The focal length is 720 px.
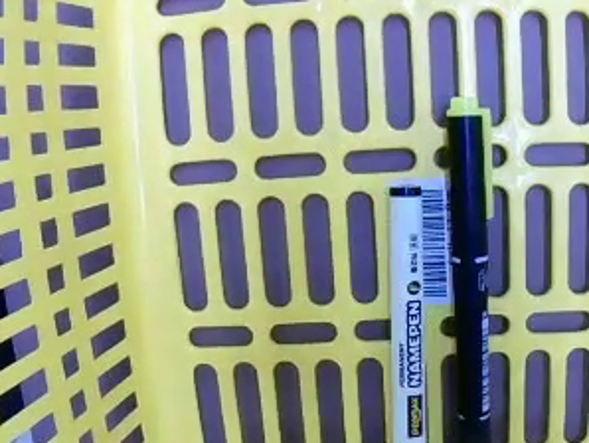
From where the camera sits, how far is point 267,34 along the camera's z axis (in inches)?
8.52

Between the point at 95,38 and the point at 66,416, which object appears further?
the point at 95,38

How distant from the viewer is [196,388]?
236 millimetres

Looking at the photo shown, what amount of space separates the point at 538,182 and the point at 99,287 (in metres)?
0.14

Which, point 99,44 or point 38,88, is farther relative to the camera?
point 99,44

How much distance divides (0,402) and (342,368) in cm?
10.9

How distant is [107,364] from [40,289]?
0.134ft

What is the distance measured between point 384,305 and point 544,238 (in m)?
0.06

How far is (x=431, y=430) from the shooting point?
0.742 ft

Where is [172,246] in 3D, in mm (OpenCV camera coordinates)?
(-39, 7, 228)

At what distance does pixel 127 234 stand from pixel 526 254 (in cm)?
12.6

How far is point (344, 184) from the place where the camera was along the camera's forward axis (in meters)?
0.22

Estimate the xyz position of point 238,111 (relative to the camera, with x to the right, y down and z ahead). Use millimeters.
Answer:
(-18, -34, 219)

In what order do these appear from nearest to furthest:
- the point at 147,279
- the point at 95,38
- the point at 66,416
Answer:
the point at 66,416 < the point at 95,38 < the point at 147,279

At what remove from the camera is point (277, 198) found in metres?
0.22

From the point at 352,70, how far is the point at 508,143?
0.171ft

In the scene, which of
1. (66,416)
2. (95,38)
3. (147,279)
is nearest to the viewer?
(66,416)

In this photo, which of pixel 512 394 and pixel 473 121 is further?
pixel 512 394

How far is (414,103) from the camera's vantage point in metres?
0.21

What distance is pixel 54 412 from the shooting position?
179mm

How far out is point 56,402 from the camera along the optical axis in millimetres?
180

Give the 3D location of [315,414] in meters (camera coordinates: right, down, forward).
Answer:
(0.006, 0.063, 0.230)

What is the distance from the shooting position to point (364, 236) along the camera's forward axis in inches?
8.73
